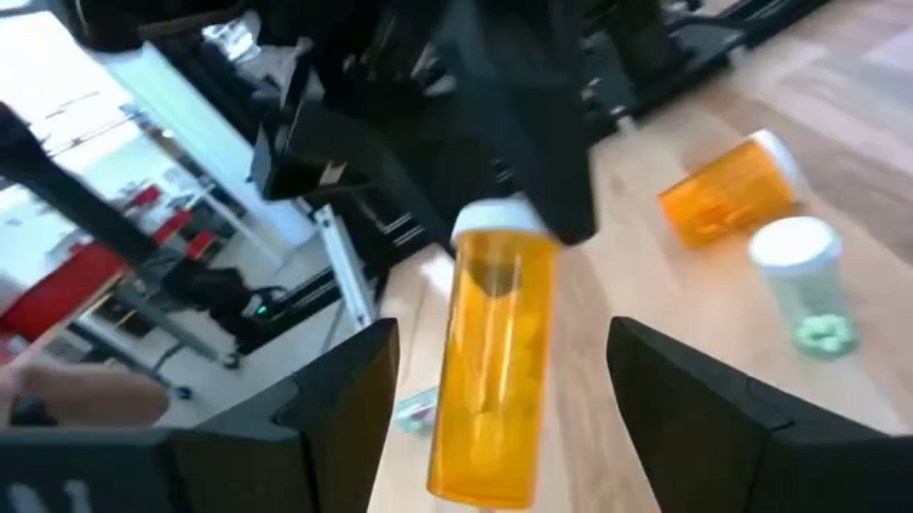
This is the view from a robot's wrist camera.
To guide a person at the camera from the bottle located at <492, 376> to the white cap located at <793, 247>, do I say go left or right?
right
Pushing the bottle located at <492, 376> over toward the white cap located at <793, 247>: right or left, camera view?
right
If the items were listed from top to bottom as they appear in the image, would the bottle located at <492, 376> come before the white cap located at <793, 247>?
no
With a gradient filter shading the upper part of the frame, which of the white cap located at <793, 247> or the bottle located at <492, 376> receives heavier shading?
the white cap
